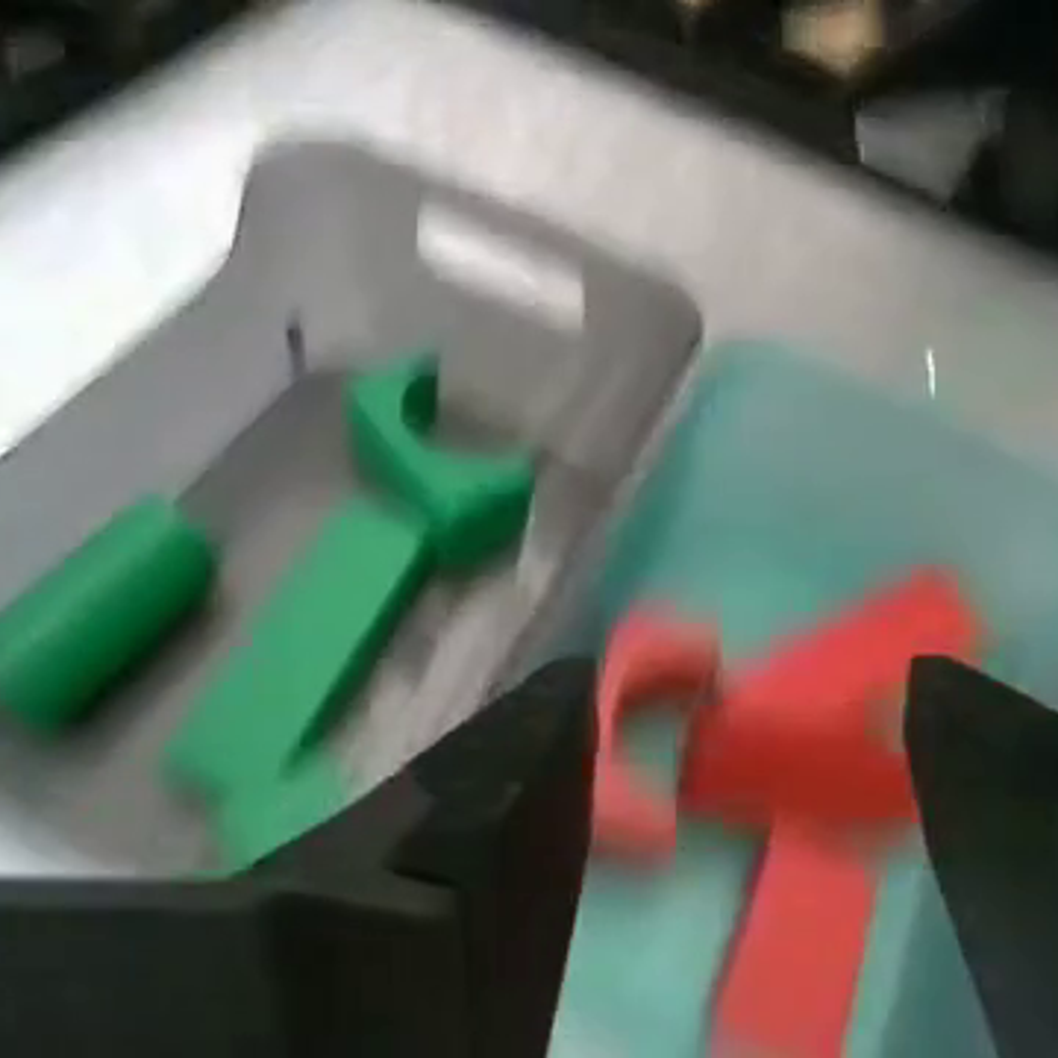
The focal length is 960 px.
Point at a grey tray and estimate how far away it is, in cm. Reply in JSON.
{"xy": [383, 265], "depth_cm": 29.1}
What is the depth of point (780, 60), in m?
0.478
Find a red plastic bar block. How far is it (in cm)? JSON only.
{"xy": [789, 983], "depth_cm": 22.5}
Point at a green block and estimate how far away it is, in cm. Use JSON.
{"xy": [324, 618], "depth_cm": 25.0}
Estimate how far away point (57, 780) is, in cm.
23.4
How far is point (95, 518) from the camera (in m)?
0.250
